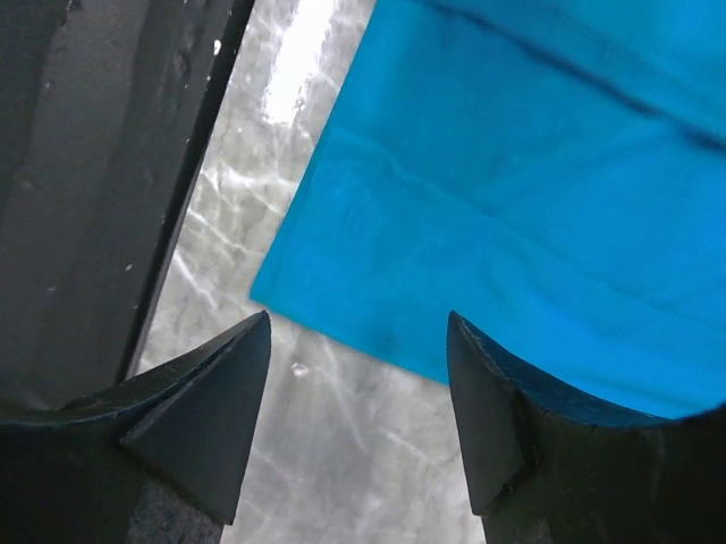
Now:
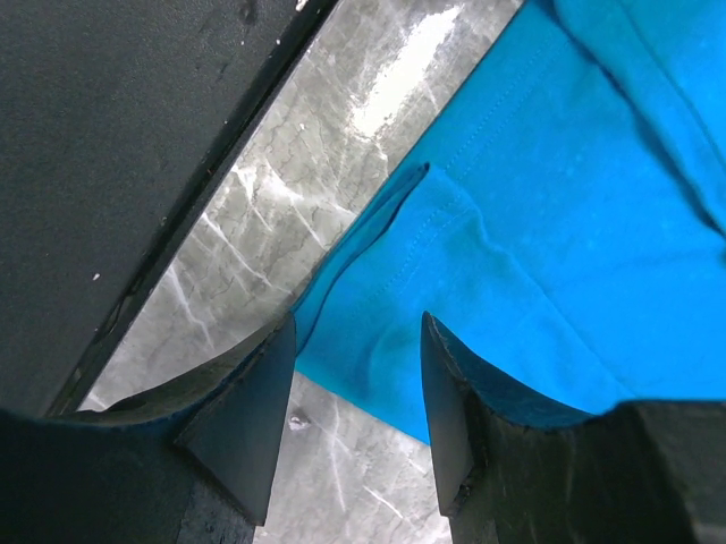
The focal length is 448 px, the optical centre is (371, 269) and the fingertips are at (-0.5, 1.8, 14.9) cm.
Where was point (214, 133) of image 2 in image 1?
[183, 151]
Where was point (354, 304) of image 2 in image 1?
[313, 254]
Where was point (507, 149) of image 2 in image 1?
[401, 101]
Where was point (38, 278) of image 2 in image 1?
[93, 274]
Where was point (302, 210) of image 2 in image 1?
[256, 189]
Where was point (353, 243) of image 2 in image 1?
[299, 204]
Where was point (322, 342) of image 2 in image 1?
[298, 292]
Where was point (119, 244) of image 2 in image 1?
[139, 240]
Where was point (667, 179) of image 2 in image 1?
[576, 84]
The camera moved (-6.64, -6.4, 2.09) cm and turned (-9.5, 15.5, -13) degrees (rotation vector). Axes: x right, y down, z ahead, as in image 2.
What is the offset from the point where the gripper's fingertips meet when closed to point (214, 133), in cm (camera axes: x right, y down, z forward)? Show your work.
In image 1: (183, 151)
Lens distortion: small
Without the rotation = (183, 151) rotated by (9.5, -15.5, 13) degrees = (48, -28)
Shift in x = 48 - 214 = -166 px
Pixels from centre = 48 - 371 = -323 px
Depth = (focal length * move right - pixels from centre * move ahead) / shift = (448 * (-6.64) - (-323) * 2.09) / (-166) = (-2974.72 - (-675.07)) / (-166) = -2299.65 / (-166) = 13.9 cm
Right of the camera = (x - centre x) * depth / focal length = (214 - 371) * 13.9 / 448 = -4.9 cm
Down from the camera = (y - centre y) * depth / focal length = (133 - 269) * 13.9 / 448 = -4.2 cm
Offset = (right, down, depth) - fingertips = (-4.9, -4.2, 13.9) - (-0.5, 1.8, 14.9) = (-4.4, -6.0, -1.0) cm
If I closed now, would that point be between the fingertips? no
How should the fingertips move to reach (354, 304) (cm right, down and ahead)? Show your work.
In image 1: (313, 254)
Lens distortion: small
Without the rotation = (313, 254) rotated by (9.5, -15.5, 13) degrees = (194, 146)
Shift in x = 194 - 354 = -160 px
Pixels from centre = 194 - 371 = -177 px
Depth = (focal length * move right - pixels from centre * move ahead) / shift = (448 * (-6.64) - (-177) * 2.09) / (-160) = (-2974.72 - (-369.93)) / (-160) = -2604.79 / (-160) = 16.3 cm
Right of the camera = (x - centre x) * depth / focal length = (354 - 371) * 16.3 / 448 = -0.6 cm
Down from the camera = (y - centre y) * depth / focal length = (304 - 269) * 16.3 / 448 = 1.3 cm
Offset = (right, down, depth) - fingertips = (-0.6, 1.3, 16.3) - (-0.5, 1.8, 14.9) = (-0.1, -0.5, 1.4) cm
If I closed now, would that point be between the fingertips? maybe
